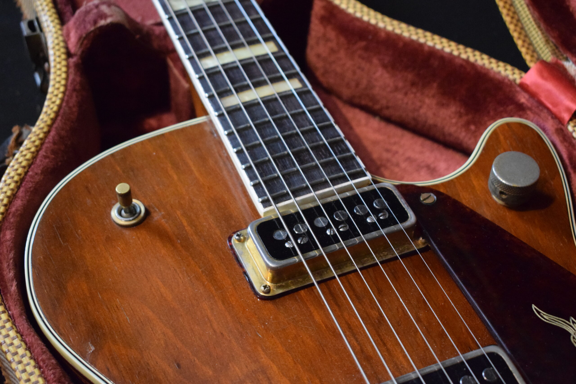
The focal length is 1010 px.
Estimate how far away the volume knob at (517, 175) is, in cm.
46.6
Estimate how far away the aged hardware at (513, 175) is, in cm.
46.6
